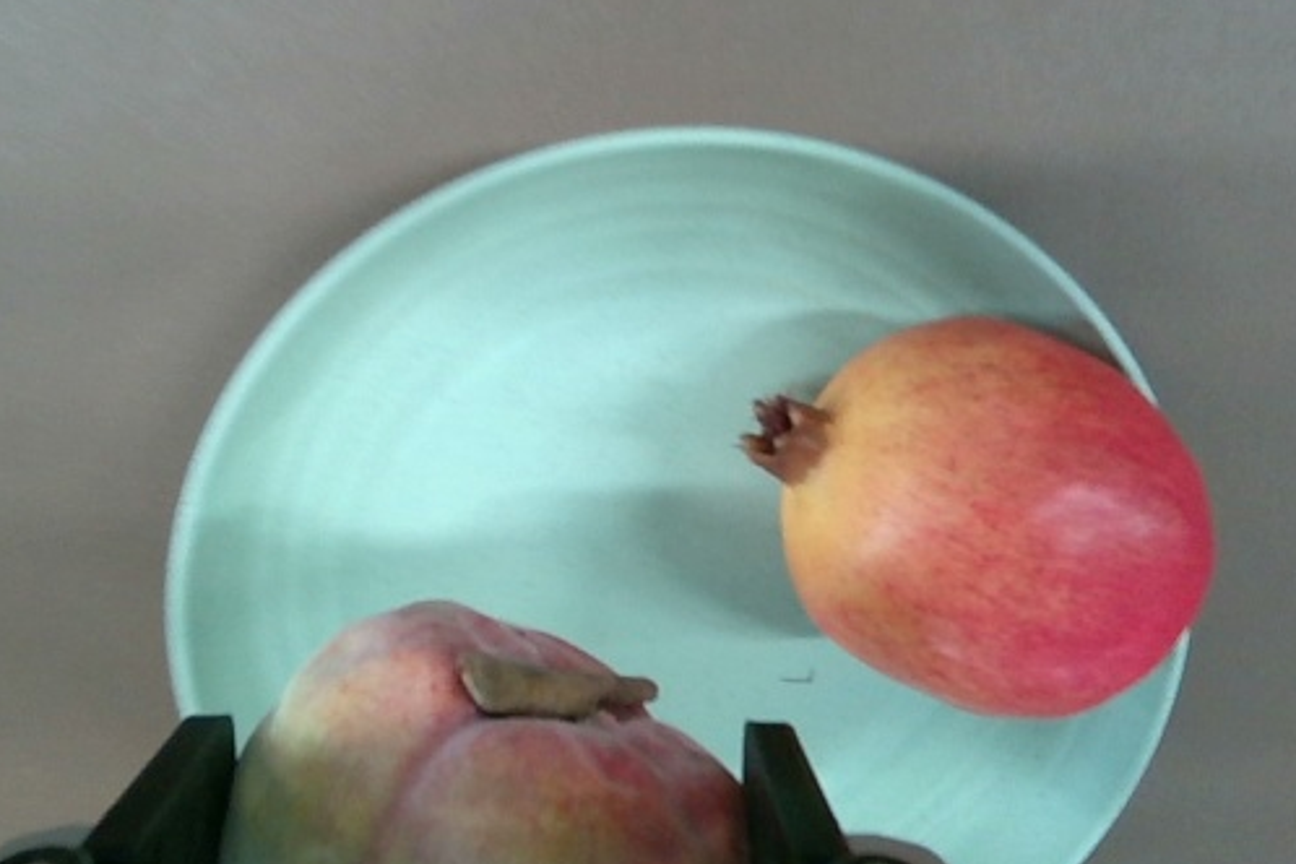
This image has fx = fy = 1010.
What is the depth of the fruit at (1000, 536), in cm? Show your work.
True size ≈ 7.4 cm
Opposite edges: (898, 332), (1087, 709)
Apparent size = √((1087 − 898)² + (709 − 332)²) = 422 px
Depth = focal length × true size / apparent size = 1010 × 7.4 / 422 = 17.7 cm
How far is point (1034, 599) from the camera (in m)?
0.166
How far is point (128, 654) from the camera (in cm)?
24.7
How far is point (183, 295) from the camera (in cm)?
22.6
